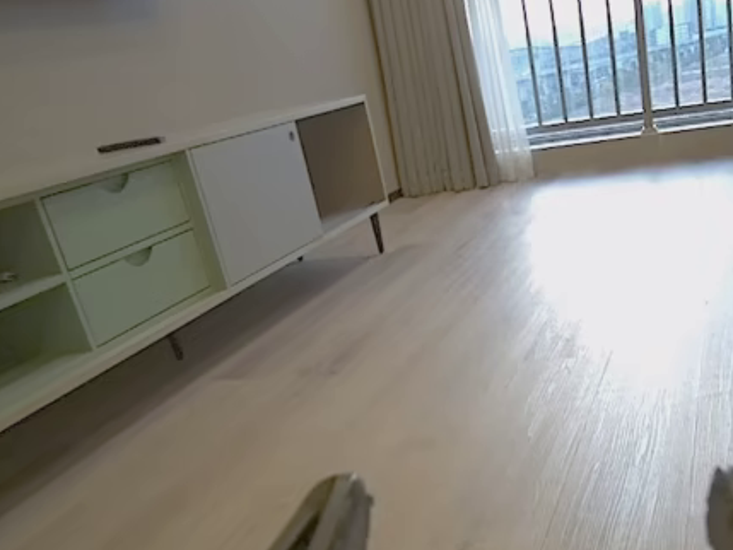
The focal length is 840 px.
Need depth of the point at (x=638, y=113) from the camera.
3.63 metres
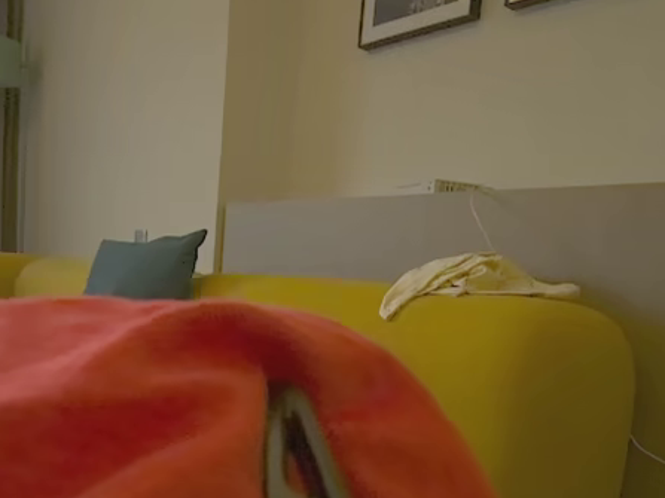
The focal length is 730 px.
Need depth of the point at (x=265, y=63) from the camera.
2.40 metres
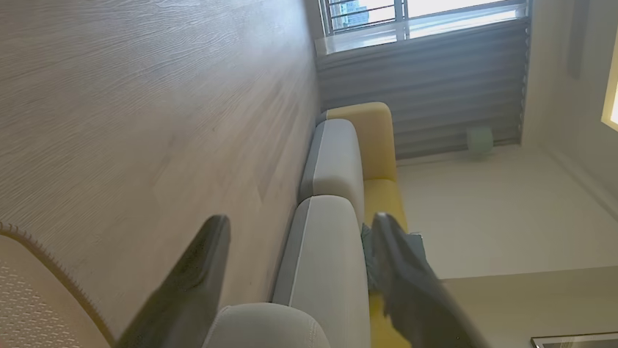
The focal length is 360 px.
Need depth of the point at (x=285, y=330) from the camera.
0.71 metres
